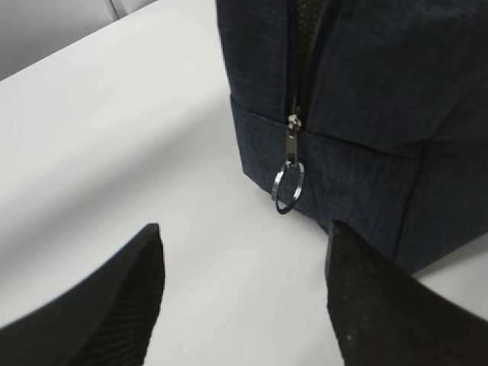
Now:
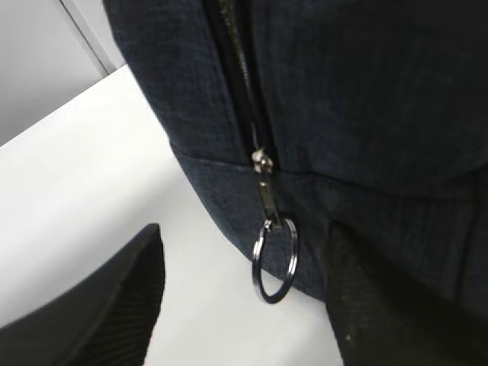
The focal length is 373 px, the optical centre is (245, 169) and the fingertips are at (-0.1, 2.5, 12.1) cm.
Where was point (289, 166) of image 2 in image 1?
[312, 128]
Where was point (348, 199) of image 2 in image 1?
[345, 154]
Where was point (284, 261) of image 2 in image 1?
[291, 192]
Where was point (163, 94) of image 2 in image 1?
[241, 66]
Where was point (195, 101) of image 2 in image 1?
[261, 74]
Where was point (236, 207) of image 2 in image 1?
[267, 150]
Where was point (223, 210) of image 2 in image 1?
[256, 150]
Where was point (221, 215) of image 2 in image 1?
[253, 153]
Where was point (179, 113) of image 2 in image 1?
[248, 80]
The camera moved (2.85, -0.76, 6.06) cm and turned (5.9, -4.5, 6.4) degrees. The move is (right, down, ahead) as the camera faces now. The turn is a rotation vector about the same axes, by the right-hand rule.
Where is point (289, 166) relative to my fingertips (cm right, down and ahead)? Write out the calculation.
In image 1: (312, 128)
Lens distortion: small
Corrected for the turn = (312, 128) rotated by (-5.9, 4.5, -6.4) degrees = (339, 157)
Disparity in x = 339 - 289 = 50 px
Pixels from centre = 339 - 245 = 94 px
Depth = (focal length * move right - pixels from centre * move ahead) / disparity = (373 * 2.85 - 94 * 6.06) / 50 = (1063.05 - 569.64) / 50 = 493.41 / 50 = 9.9 cm
Right of the camera = (x - centre x) * depth / focal length = (289 - 245) * 9.9 / 373 = 1.2 cm
Down from the camera = (y - centre y) * depth / focal length = (166 - 169) * 9.9 / 373 = -0.1 cm
From the fingertips = (right, down, depth) - fingertips = (1.2, -0.1, 9.9) - (-0.1, 2.5, 12.1) = (1.3, -2.6, -2.2) cm
Is that point where the fingertips would close? no
